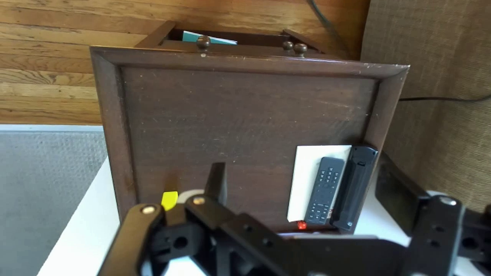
distance from the long black case near x=355, y=188 to the dark wooden cabinet near x=237, y=127 ... 254 millimeters
the dark remote_width ... 49 millimeters
straight-line distance the small red cube near x=302, y=225 to the dark remote near x=325, y=191 ... 103 millimeters
